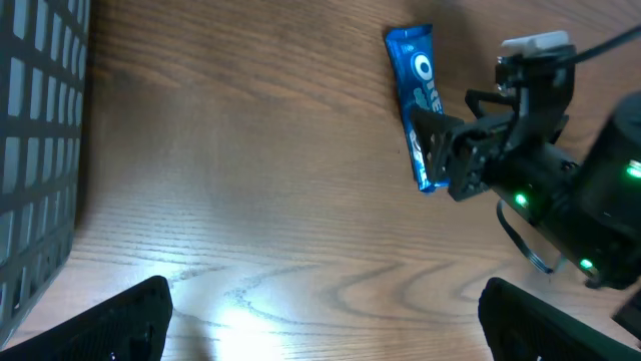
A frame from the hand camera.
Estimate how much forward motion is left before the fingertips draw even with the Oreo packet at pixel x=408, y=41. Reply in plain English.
The gripper's remaining advance to be level with the Oreo packet at pixel x=408, y=41 is 13.4 in.
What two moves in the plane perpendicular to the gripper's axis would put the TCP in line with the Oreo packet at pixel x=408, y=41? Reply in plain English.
To point right at the Oreo packet at pixel x=408, y=41, I need to shift 3.9 in right and 2.1 in up.
